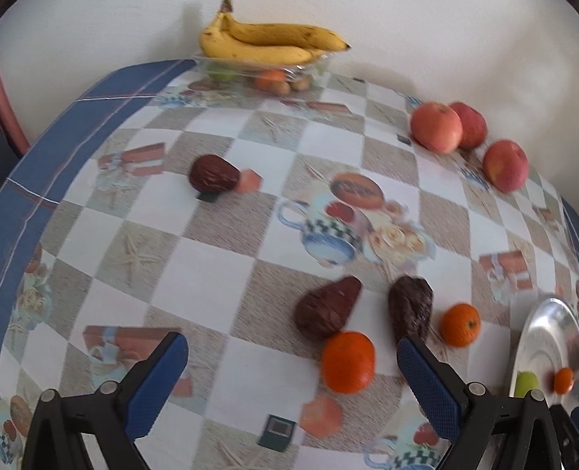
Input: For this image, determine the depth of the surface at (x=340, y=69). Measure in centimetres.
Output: 36.9 cm from the camera.
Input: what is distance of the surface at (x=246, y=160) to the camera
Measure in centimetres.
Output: Close to 23.8 cm.
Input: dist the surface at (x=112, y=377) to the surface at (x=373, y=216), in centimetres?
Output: Looks like 25.4 cm.
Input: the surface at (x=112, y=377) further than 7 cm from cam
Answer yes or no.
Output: Yes
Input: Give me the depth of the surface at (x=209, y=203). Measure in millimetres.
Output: It's 211 mm away.
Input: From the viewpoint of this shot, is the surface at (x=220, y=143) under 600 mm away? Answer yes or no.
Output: Yes
